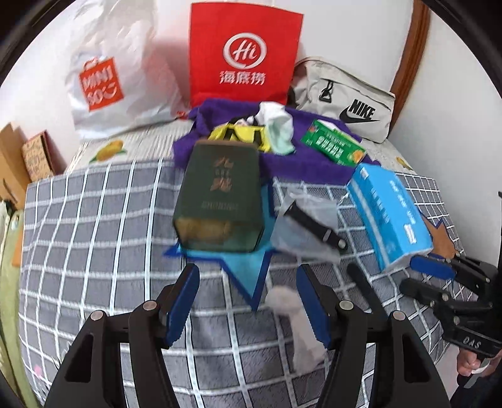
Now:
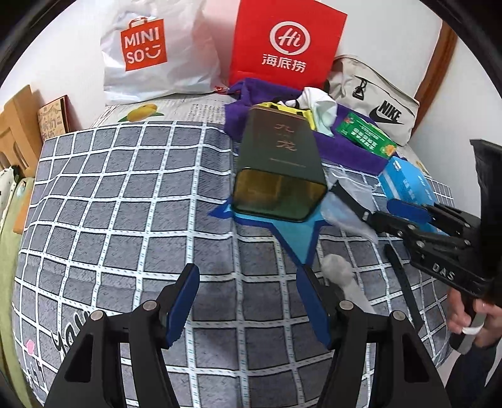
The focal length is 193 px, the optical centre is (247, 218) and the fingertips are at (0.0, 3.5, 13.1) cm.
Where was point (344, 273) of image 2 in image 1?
[290, 305]
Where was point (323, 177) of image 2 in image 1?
[266, 208]
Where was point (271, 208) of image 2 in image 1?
[220, 243]
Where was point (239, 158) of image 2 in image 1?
[178, 204]
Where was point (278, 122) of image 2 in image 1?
[219, 157]
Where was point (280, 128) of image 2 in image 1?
[219, 164]
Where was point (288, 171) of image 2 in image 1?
[218, 217]
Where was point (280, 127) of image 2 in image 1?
[219, 163]
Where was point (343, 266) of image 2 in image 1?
[289, 297]
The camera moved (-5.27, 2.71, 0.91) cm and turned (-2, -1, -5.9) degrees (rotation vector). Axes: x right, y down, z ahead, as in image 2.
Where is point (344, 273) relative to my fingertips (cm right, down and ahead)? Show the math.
Match in image 1: (290, 305)
Lens distortion: too large to triangulate
Depth ≈ 14.9 cm
Right of the camera ≈ 8.5 cm
Down from the camera ≈ 4.9 cm
From the fingertips = (right, down, depth) - fingertips = (8.5, 4.9, 14.9) - (0.0, 3.5, 13.1) = (8.5, 1.4, 1.8) cm
If I closed now, would that point be between the fingertips? no
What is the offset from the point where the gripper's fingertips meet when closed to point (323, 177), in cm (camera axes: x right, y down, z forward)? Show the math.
Match in image 1: (266, 208)
Lens distortion: too large to triangulate
Depth ≈ 15.2 cm
Right of the camera ≈ 6.4 cm
Down from the camera ≈ -3.4 cm
From the fingertips = (right, down, depth) - fingertips = (6.4, -3.4, 15.2) - (0.0, 3.5, 13.1) = (6.4, -6.9, 2.1) cm
If I closed now, would that point be between the fingertips? no
